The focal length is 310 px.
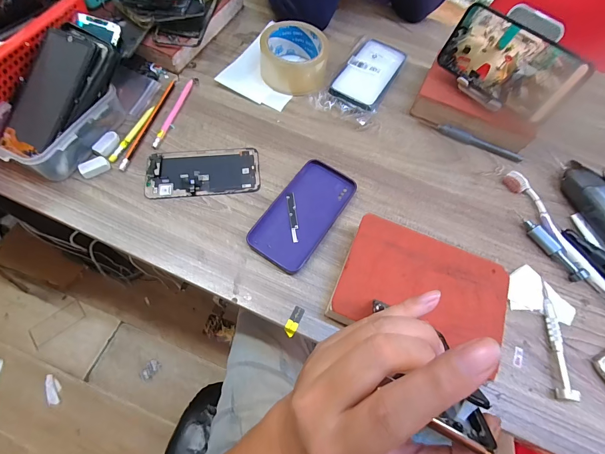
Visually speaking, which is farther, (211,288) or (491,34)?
(491,34)

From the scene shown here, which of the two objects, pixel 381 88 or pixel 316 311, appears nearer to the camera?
pixel 316 311

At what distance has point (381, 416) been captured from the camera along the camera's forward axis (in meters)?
0.14

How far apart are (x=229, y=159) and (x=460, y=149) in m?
0.32

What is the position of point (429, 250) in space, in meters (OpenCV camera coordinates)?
(0.132, 0.024, 0.320)

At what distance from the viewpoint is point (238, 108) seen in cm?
43.8

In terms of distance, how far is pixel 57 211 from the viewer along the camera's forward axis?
357mm

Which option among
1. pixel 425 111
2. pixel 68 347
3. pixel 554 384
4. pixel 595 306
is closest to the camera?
pixel 554 384

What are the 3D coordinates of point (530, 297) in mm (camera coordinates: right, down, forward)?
(254, 79, 342)

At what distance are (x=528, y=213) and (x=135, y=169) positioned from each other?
499 millimetres

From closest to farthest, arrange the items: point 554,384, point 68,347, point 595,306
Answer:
1. point 554,384
2. point 595,306
3. point 68,347

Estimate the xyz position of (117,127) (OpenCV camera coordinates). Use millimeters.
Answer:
(-247, -133, 409)

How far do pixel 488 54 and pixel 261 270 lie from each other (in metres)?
0.38

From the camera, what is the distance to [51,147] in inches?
13.28

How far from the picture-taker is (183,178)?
37.3cm

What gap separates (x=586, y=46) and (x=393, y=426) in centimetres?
120.2

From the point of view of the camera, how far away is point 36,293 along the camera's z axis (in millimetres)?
962

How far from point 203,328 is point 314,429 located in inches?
36.72

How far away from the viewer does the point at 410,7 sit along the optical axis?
0.53m

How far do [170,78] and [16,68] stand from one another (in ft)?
0.56

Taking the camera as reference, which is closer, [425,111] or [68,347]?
[425,111]

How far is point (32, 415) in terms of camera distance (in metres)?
0.88

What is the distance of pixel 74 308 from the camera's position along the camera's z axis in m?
1.01
